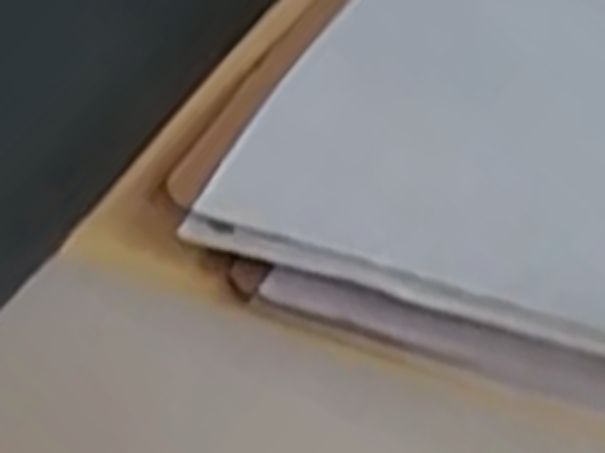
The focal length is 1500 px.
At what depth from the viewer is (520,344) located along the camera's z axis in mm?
366

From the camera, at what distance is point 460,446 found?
36.6 centimetres

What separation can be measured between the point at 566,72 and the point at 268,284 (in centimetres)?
13.1

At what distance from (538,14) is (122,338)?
0.17 metres

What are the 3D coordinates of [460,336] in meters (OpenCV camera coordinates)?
(0.039, 0.027, 0.370)

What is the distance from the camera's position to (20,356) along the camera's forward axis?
0.41 m

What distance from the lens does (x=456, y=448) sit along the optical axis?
367mm

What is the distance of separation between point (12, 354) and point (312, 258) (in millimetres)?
89

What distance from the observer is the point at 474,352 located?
37.0 cm

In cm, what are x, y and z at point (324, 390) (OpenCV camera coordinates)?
(0.6, 4.1, 37.9)

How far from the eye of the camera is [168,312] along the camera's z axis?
0.40 m

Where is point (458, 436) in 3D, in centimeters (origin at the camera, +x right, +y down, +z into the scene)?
(3.8, 5.1, 36.7)

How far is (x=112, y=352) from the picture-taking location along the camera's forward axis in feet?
1.33

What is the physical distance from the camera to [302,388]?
1.252 feet

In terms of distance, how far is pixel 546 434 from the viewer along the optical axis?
1.194 ft
